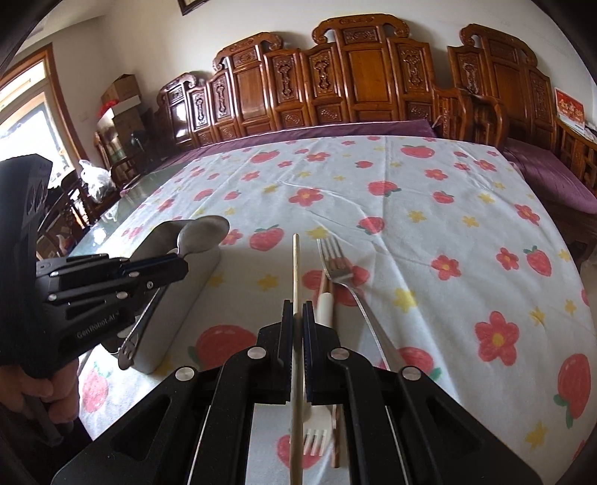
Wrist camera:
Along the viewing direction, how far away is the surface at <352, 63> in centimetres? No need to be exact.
Its depth is about 87 cm.
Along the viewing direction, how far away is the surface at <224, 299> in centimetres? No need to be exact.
Its depth is about 25 cm.
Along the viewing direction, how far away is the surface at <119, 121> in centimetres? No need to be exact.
Its depth is about 127 cm.
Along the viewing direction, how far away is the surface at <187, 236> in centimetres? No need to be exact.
Its depth is about 17 cm.
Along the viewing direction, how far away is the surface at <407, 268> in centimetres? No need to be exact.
Its depth is about 23 cm.
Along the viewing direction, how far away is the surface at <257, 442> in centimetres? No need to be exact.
Its depth is about 13 cm.
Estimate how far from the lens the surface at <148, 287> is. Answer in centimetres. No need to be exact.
13 cm.
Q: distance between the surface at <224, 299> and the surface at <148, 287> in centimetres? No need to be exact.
That's roughly 13 cm.
